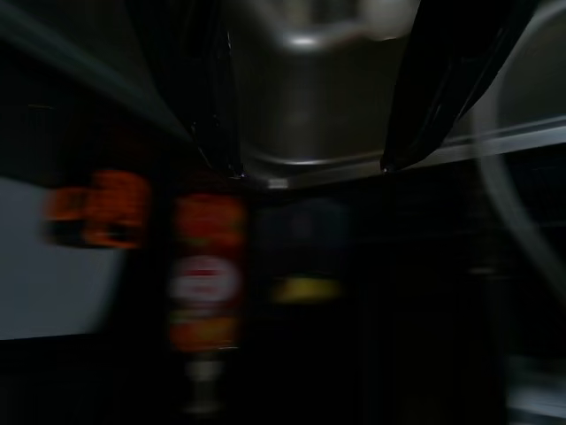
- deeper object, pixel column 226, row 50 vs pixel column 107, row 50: pixel column 107, row 50
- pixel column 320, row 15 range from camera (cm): 45.2
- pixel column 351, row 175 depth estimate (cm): 48.2
